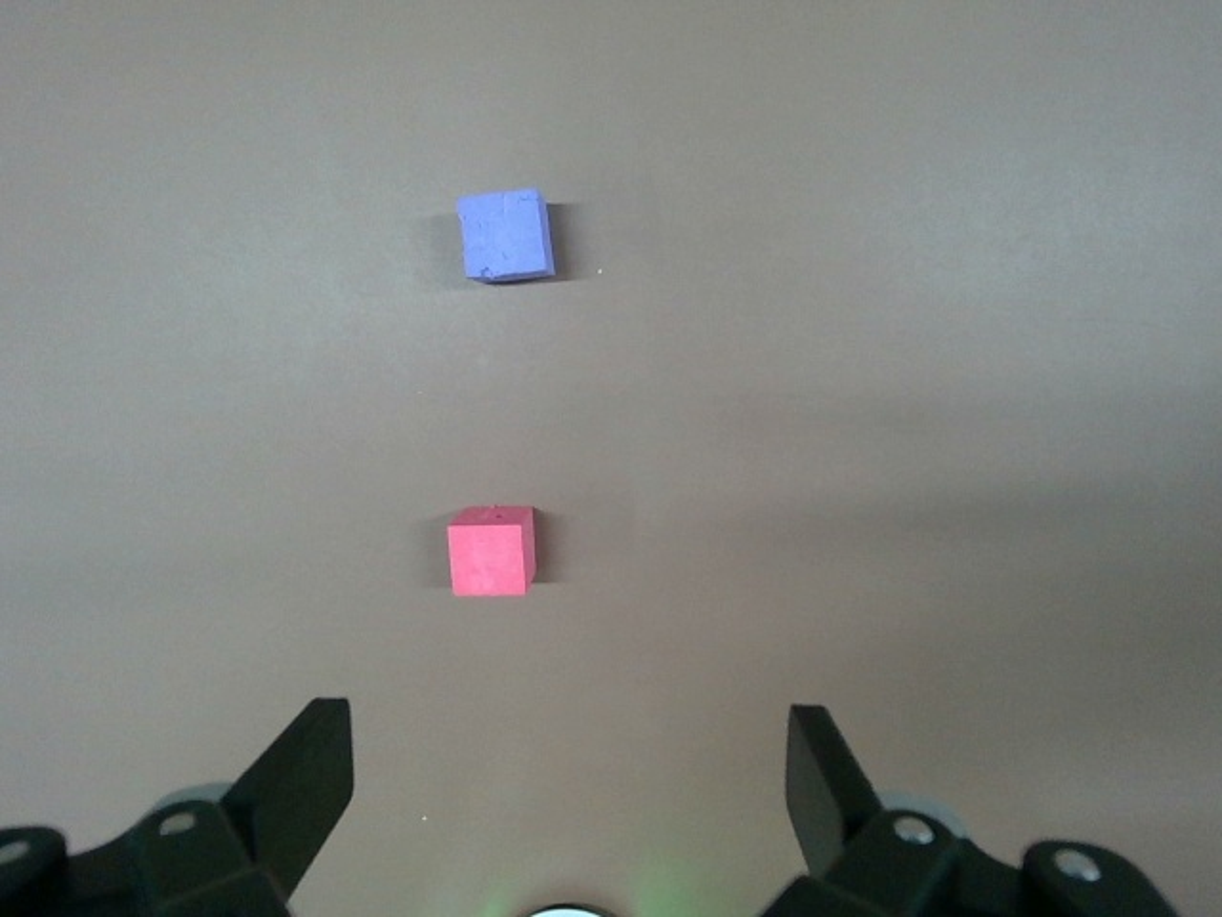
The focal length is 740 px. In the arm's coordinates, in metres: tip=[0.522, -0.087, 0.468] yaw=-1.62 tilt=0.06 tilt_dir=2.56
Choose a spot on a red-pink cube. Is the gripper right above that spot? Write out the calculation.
Red-pink cube: pixel (489, 535)
Spot straight below the gripper: (622, 461)
Gap right in the image ≈ -0.106 m
Gap up in the image ≈ -0.050 m
Image right, in the arm's axes = (cos(yaw), sin(yaw)) = (cos(-1.62), sin(-1.62)) = (-0.049, -0.999)
Image up, in the arm's axes = (-sin(yaw), cos(yaw)) = (0.999, -0.049)
Move = gap right × image right + gap up × image up = -0.106 × (-0.049, -0.999) + (-0.050) × (0.999, -0.049) = (-0.045, 0.108) m
Goal = tip + move = (0.522, -0.087) + (-0.045, 0.108) = (0.477, 0.021) m
Length of the move = √((-0.045)² + 0.108²) = 0.117 m
Lined up (within 0.02 m)? 0.117 ≥ 0.02, so no
